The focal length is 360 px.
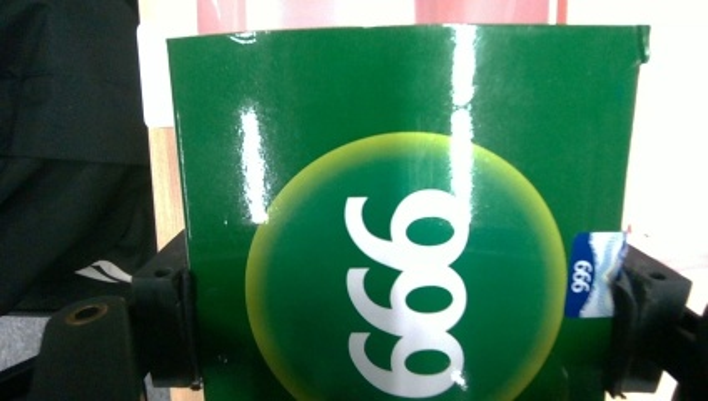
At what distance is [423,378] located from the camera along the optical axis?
0.068 meters

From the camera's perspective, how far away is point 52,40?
0.249 metres

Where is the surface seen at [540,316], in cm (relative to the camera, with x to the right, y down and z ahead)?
(3.5, 2.2, 6.7)

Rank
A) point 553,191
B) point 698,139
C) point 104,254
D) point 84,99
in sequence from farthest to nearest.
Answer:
point 104,254
point 698,139
point 84,99
point 553,191

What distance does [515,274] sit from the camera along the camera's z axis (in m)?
0.065

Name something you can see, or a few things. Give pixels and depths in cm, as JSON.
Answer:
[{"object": "carton", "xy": [401, 208], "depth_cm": 6.2}]

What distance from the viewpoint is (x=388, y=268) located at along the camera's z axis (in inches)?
2.52

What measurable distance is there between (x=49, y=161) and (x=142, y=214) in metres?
0.098

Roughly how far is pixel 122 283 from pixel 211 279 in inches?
16.29

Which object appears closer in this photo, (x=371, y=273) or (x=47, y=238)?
(x=371, y=273)

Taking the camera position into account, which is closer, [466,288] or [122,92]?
[466,288]

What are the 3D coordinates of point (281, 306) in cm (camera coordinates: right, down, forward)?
(-1.3, 2.0, 6.7)

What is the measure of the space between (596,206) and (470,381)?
0.040 meters

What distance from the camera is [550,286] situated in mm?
66

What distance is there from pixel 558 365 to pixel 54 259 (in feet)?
1.113

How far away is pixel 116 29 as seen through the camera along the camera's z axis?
0.845 ft

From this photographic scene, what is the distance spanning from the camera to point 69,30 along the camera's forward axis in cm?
25.0

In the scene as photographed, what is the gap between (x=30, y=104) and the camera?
25.0 cm
